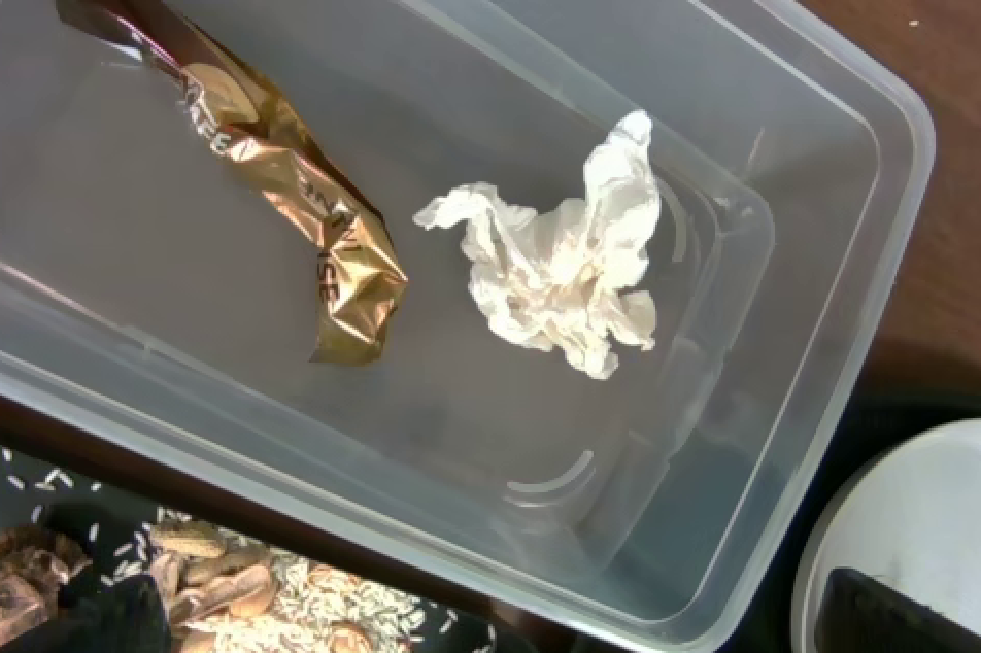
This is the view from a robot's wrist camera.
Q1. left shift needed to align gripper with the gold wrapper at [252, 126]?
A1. yes

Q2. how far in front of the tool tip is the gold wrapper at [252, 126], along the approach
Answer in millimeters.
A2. 171

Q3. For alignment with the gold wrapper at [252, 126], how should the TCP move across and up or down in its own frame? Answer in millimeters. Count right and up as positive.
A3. -83, 48

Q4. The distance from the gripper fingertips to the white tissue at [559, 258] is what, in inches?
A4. 6.5

